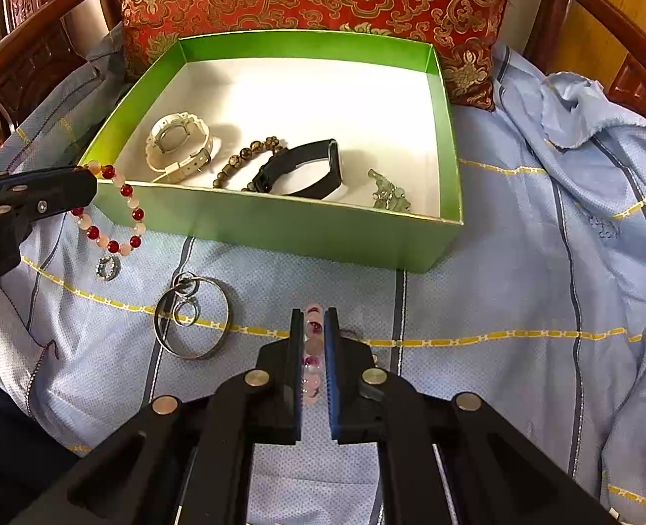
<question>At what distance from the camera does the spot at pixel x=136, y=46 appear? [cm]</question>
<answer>Its depth is about 25.0 cm.</answer>
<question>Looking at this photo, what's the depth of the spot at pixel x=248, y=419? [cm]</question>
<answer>I'd estimate 6.9 cm.</answer>
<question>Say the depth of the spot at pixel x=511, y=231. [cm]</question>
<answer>It's roughly 22.2 cm from the lens.</answer>
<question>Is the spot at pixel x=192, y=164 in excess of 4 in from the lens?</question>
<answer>yes</answer>
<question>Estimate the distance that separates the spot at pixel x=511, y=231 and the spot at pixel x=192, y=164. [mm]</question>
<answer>roughly 283 mm</answer>
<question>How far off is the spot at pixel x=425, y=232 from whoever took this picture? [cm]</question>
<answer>Depth: 16.2 cm.</answer>
